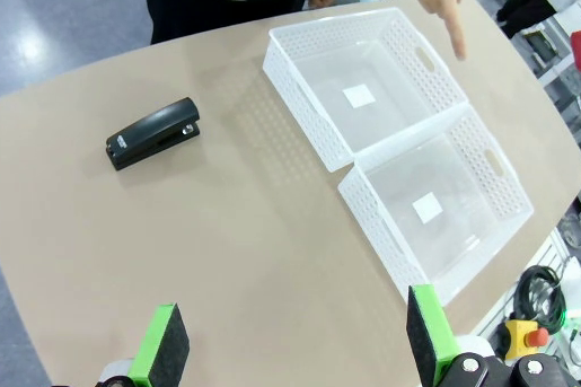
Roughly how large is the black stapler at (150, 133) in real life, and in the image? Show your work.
Actual span ~ 11.7 cm
Edges: (107, 153), (198, 113)
Span in pixels = sqrt((198 - 107)**2 + (153 - 113)**2) = 99 px
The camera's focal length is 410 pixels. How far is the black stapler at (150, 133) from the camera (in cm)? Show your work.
Depth = focal length * actual span / span in pixels = 410 * 11.7 / 99 = 48.5 cm
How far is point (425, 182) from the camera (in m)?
0.612
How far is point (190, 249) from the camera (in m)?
0.468
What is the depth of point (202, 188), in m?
0.500
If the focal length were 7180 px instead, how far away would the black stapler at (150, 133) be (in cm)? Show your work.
Depth = focal length * actual span / span in pixels = 7180 * 11.7 / 99 = 848.5 cm
